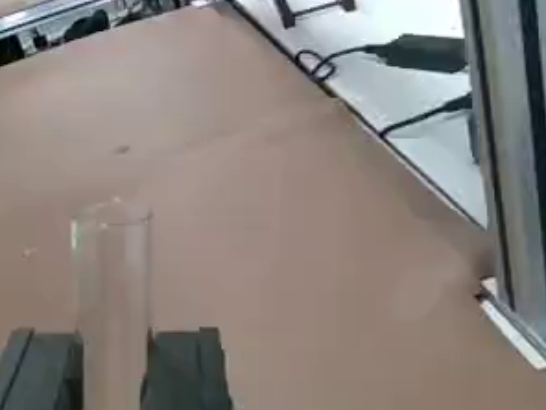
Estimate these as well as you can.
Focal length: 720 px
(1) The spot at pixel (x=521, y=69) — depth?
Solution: About 16.8 in.
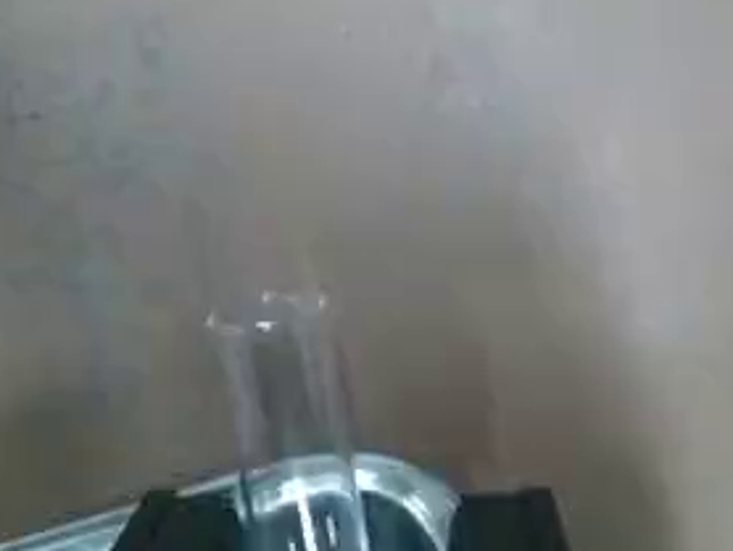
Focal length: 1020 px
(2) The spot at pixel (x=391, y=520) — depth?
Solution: About 7.0 in.
